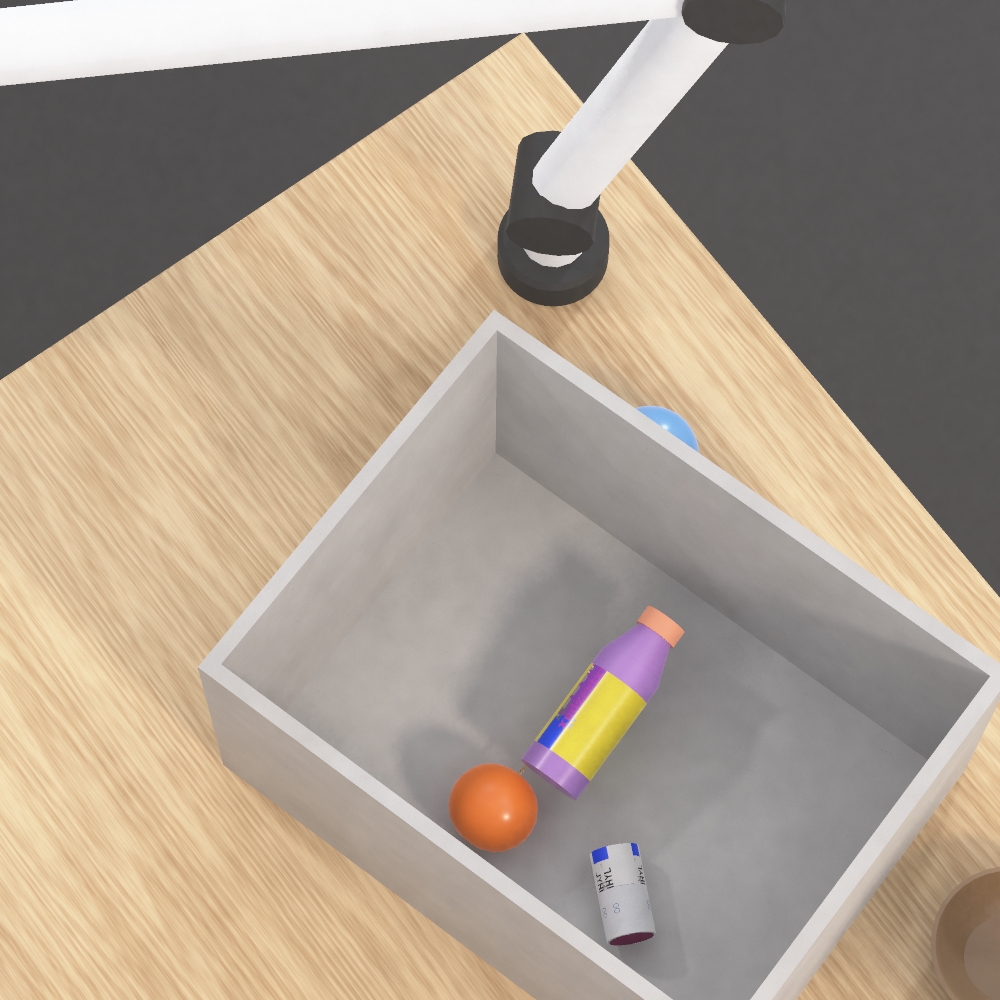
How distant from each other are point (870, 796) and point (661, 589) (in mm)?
201

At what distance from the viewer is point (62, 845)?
7.402 ft

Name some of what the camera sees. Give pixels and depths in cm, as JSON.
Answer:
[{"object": "battery", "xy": [622, 894], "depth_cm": 221.0}]

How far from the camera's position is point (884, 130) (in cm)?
348.0

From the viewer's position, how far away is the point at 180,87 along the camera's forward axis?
3493 millimetres

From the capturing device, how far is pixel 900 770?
2274 millimetres

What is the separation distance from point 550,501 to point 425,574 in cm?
10.1

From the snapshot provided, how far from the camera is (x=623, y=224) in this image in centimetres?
241.6

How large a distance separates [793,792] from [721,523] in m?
0.216

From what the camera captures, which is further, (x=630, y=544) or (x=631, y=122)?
(x=630, y=544)

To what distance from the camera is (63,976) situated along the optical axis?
222.6cm

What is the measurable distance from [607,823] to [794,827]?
0.125 meters

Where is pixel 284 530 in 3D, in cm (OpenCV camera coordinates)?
(-14.9, 2.1, 233.4)

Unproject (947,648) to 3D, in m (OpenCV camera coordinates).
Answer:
(0.276, 0.091, 2.081)

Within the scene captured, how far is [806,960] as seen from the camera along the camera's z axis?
2057 mm

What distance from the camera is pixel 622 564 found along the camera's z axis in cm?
232.4

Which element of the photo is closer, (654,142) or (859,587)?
(859,587)
